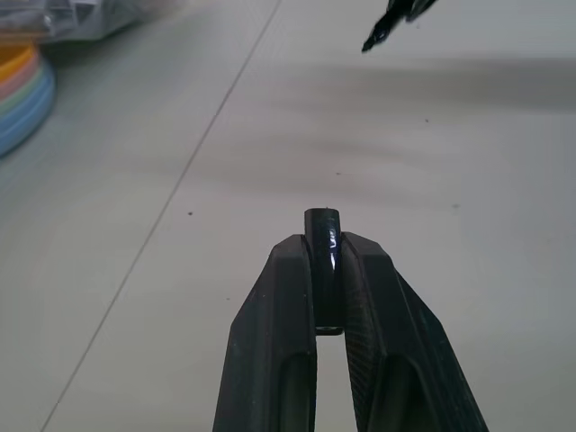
Query: how far away is the cap located at column 322, row 236 from the point at column 73, row 383
(Unit: centimeters) Answer in JSON.
Result: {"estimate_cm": 18}
Query: From where this photo was taken, how far away is the cap located at column 322, row 236? (Unit: centimeters) Answer in JSON.
Result: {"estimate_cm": 9}
Query: Of the point at column 283, row 265 and the point at column 14, row 145, which has the smaller depth? Answer in JSON.
Result: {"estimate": "point at column 283, row 265"}
Query: In terms of distance to the camera, which is greater: the point at column 112, row 21 or the point at column 73, row 383? Answer in JSON.
Result: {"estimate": "point at column 112, row 21"}
Query: Is the gap between the camera and the point at column 317, row 196 smaller than 19 cm? Answer in JSON.
Result: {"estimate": false}
Query: How far from the point at column 14, row 145 is the point at column 283, row 265? (Unit: centimeters) Answer in JSON.
Result: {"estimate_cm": 33}
Query: Camera distance of the point at column 328, row 165? (Unit: centimeters) Answer in JSON.
Result: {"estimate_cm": 27}
Query: Work out how far the point at column 425, row 332 is from the camera's viewpoint. (Unit: centimeters) Answer in JSON.
Result: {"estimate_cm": 6}
